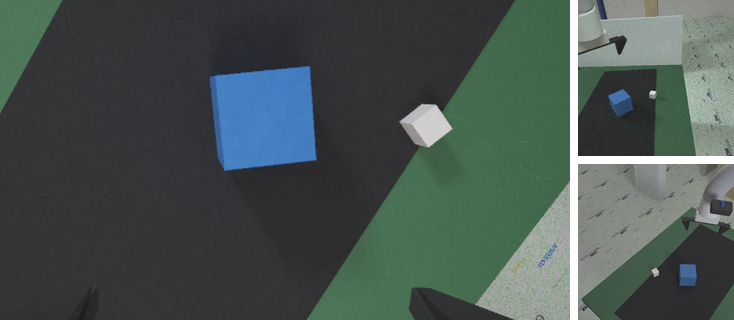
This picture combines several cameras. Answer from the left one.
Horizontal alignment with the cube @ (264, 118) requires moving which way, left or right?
Pretty sure it's right.

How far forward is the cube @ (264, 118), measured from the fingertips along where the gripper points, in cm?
Close to 18.1 cm.

